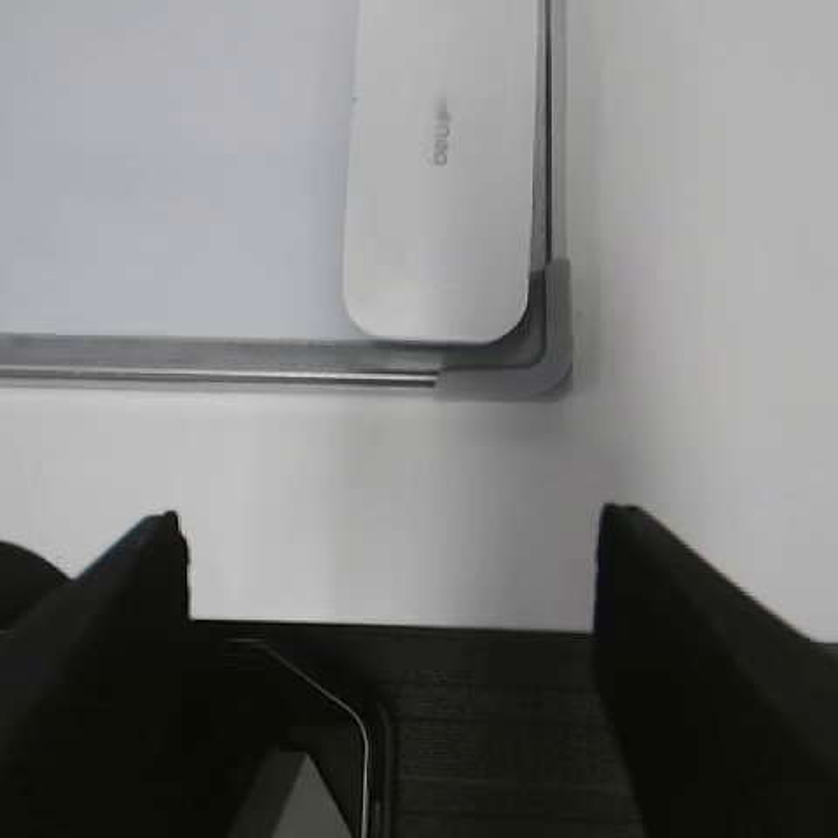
Determine the left-right offset of the board at (x=96, y=157) from the fingertips. [cm] Should be 10.4 cm left.
So how far away from us is the board at (x=96, y=157) in this picture (cm)? Roughly 32.3 cm.
